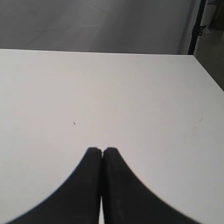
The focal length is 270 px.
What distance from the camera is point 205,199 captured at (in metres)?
0.336

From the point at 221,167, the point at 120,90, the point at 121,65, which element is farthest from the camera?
the point at 121,65

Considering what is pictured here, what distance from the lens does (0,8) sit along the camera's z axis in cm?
91.9

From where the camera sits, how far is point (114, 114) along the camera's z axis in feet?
1.499

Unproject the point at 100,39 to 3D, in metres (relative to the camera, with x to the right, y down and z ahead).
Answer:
(-0.043, -0.272, 1.002)

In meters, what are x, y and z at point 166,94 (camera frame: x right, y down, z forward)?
(0.106, -0.034, 0.528)

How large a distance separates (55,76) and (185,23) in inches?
26.28

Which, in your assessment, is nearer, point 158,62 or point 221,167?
point 221,167

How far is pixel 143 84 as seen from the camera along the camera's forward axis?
1.814ft

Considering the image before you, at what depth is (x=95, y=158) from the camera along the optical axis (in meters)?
0.106

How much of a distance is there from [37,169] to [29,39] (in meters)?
0.770

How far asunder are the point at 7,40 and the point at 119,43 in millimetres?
422

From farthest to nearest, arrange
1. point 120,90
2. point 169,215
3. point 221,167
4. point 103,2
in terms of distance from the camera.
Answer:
point 103,2 > point 120,90 > point 221,167 > point 169,215

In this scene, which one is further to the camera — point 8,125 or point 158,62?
point 158,62

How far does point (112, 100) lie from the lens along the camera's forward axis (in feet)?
1.614

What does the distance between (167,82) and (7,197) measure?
0.386m

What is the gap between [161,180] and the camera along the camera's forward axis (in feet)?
1.154

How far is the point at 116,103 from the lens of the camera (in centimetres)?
48.7

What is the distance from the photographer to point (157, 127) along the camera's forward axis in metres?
0.441

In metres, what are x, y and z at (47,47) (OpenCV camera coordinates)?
(-0.247, -0.249, 1.017)

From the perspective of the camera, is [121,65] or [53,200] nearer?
[53,200]

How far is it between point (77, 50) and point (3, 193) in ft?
2.606

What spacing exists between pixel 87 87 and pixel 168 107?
6.27 inches
